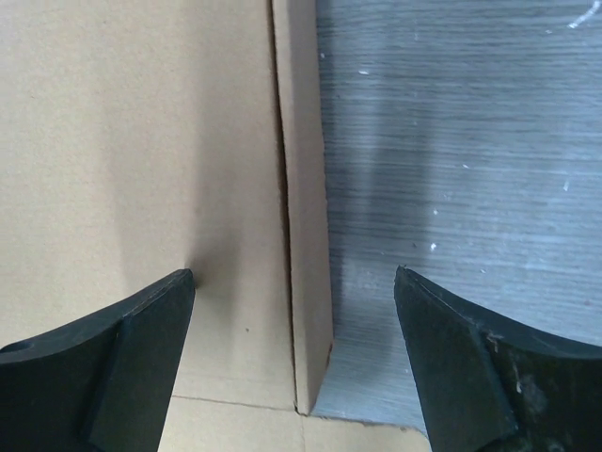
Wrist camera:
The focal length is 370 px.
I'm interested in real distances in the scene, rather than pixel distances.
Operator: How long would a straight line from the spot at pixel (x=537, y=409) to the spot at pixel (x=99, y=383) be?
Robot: The distance is about 8.6 centimetres.
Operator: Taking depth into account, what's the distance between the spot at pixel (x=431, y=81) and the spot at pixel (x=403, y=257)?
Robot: Estimated: 8.5 centimetres.
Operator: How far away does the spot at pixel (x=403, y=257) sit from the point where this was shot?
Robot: I'd say 19.1 centimetres.
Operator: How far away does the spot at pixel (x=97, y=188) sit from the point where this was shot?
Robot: 15.8 centimetres from the camera.
